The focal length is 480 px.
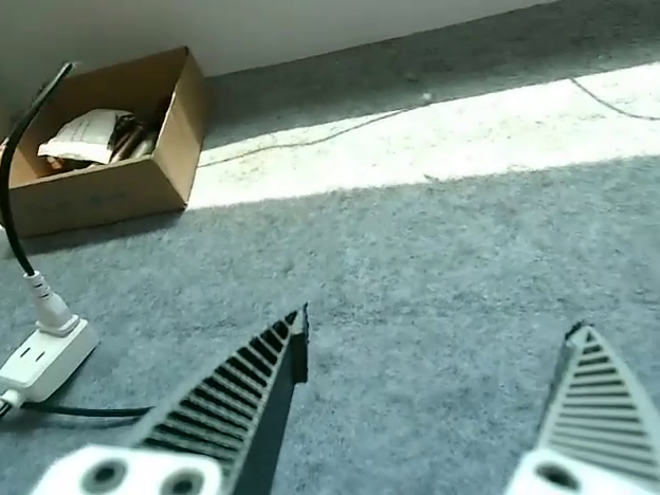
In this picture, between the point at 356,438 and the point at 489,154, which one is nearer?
the point at 356,438

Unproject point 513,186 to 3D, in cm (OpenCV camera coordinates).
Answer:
(11.1, -3.7, 28.9)

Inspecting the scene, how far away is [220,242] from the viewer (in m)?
0.32

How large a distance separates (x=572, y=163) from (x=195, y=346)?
248 millimetres

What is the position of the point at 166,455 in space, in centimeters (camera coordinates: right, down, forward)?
(-2.6, 3.3, 7.6)

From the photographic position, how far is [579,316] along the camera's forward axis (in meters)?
0.23

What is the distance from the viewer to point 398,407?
8.76 inches

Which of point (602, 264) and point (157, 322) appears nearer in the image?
point (602, 264)

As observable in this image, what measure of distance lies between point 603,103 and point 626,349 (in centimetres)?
18.0

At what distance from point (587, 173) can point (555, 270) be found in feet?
0.24

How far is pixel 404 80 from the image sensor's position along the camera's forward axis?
1.269ft

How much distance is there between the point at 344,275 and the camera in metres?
0.28

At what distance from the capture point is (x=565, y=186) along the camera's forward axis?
280 mm

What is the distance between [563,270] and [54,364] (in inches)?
10.85

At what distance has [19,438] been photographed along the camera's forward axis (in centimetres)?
26.2

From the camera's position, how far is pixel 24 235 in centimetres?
37.4

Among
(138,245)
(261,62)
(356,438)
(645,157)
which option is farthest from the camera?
(261,62)

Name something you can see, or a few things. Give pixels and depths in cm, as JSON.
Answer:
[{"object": "white outlet", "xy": [36, 350], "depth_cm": 26.8}, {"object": "cardboard box", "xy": [95, 140], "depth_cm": 39.5}]
